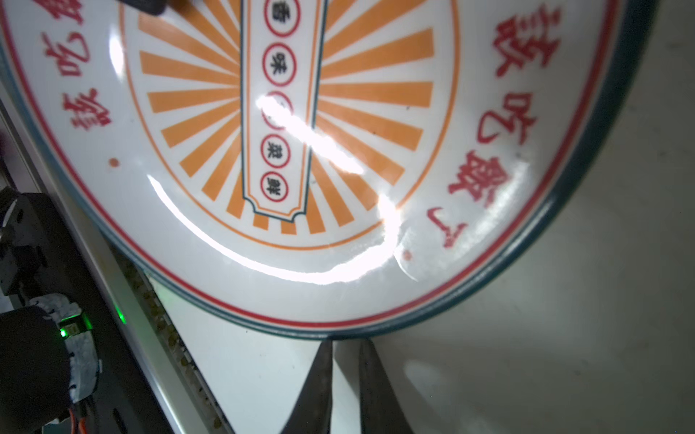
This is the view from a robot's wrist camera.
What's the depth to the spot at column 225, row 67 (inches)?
3
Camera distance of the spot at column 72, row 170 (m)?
0.10
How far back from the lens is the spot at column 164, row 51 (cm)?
8
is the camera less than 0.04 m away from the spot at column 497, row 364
No
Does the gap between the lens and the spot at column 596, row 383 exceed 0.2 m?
No
